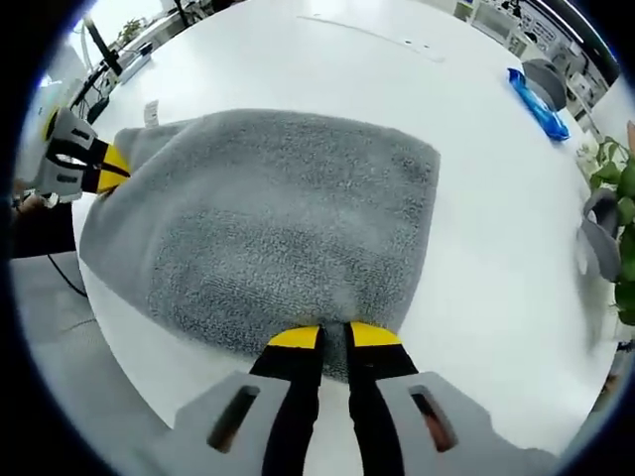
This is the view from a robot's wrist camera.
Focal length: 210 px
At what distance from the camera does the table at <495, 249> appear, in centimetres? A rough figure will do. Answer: 14 centimetres
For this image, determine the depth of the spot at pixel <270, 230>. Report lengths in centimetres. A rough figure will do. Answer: 11 centimetres
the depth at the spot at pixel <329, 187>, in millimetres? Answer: 123 millimetres
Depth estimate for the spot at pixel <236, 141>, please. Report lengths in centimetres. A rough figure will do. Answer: 12 centimetres
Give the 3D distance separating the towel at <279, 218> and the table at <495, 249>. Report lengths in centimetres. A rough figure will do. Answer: 17 centimetres
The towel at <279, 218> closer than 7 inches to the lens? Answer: yep
